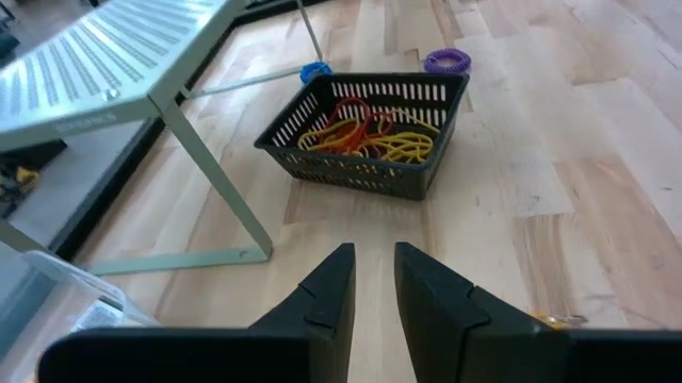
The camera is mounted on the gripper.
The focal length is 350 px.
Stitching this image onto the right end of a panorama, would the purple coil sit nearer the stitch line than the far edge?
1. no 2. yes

1

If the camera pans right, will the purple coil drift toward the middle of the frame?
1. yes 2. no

1

